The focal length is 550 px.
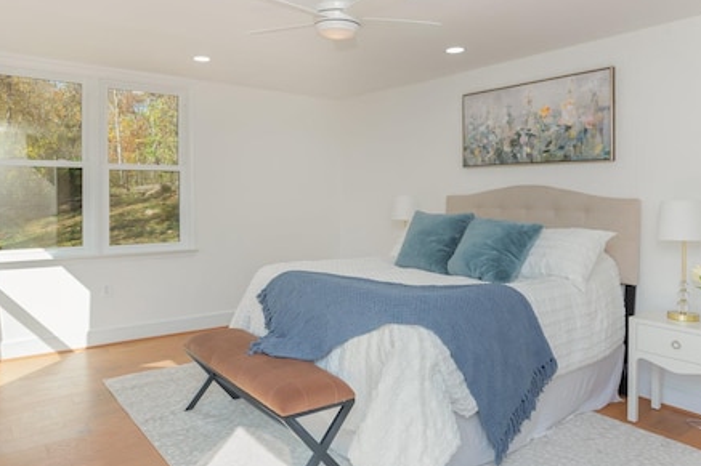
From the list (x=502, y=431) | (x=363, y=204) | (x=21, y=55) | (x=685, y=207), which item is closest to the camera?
(x=502, y=431)

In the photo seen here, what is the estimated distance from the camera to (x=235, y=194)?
213 inches

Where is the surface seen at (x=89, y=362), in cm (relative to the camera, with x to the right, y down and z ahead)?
(-203, 100, 419)

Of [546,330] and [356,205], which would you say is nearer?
[546,330]

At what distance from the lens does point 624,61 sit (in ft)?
12.2

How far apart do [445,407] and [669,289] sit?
2.06 meters

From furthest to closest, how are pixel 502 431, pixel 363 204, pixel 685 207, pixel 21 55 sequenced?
pixel 363 204
pixel 21 55
pixel 685 207
pixel 502 431

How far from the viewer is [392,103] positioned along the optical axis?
5.43 meters

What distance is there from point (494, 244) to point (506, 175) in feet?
3.76

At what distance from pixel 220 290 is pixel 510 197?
2.86m

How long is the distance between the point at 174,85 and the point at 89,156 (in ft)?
3.34

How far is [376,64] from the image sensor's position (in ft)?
14.6

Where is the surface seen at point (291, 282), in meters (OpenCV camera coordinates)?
(-0.36, 0.29, 3.27)

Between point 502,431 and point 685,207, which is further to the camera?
point 685,207

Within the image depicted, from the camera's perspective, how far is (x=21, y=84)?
4.16 metres

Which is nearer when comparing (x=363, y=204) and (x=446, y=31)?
(x=446, y=31)

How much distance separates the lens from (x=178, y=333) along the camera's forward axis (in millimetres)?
5056

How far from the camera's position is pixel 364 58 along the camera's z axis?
423cm

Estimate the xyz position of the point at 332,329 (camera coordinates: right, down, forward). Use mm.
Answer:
(-93, 471, 2751)

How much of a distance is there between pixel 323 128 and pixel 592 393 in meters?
3.72

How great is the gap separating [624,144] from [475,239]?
1217mm

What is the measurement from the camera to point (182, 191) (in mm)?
5098

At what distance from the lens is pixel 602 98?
383 centimetres
